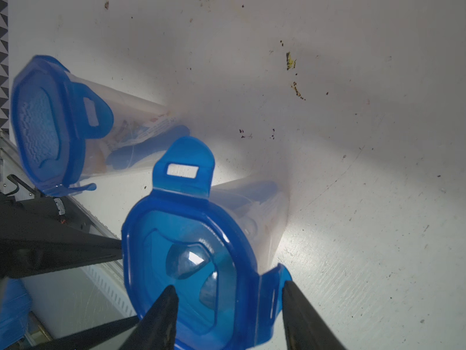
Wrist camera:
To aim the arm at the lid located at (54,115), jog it eleven centimetres left and seven centimetres up.
